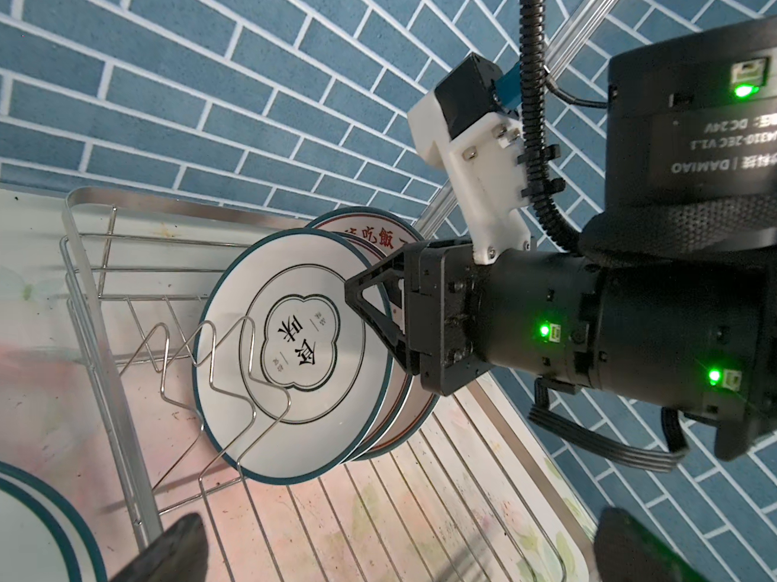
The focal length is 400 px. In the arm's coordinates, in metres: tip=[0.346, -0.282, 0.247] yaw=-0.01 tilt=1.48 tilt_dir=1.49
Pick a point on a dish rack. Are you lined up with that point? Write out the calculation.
Dish rack: at (441, 529)
Going straight down, the gripper lands: below the picture
Gap right in the picture ≈ 0.226 m
Gap up in the picture ≈ 0.171 m
Picture right, in the arm's axes = (cos(yaw), sin(yaw)) = (cos(-0.01), sin(-0.01)) = (1.000, -0.010)
Picture up, in the arm's axes = (-sin(yaw), cos(yaw)) = (0.010, 1.000)
Move = gap right · picture right + gap up · picture up = 0.226 · (1.000, -0.010) + 0.171 · (0.010, 1.000) = (0.228, 0.169) m
New position = tip + move = (0.346, -0.282) + (0.228, 0.169) = (0.574, -0.113) m
Length of the move = √(0.228² + 0.169²) = 0.284 m
Lined up (within 0.02 m)? 0.284 ≥ 0.02, so no
